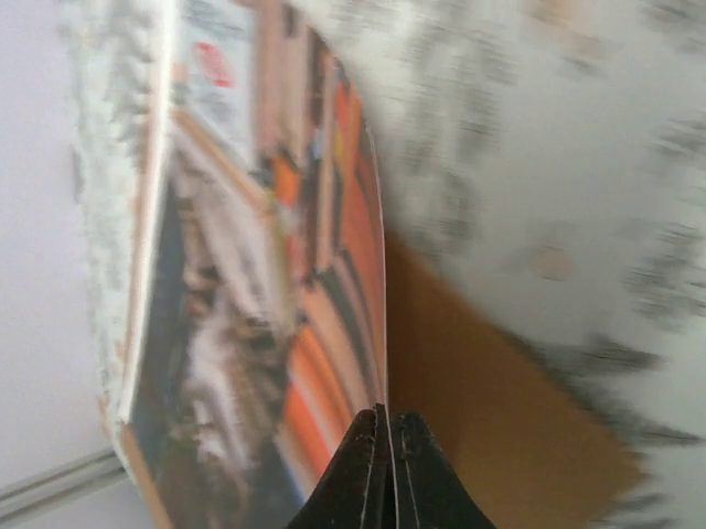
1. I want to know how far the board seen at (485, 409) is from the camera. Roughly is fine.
6 in
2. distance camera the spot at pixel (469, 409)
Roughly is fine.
6 in
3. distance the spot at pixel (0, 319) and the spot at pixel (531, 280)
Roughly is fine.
21 in
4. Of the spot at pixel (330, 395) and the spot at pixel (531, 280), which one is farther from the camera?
the spot at pixel (330, 395)
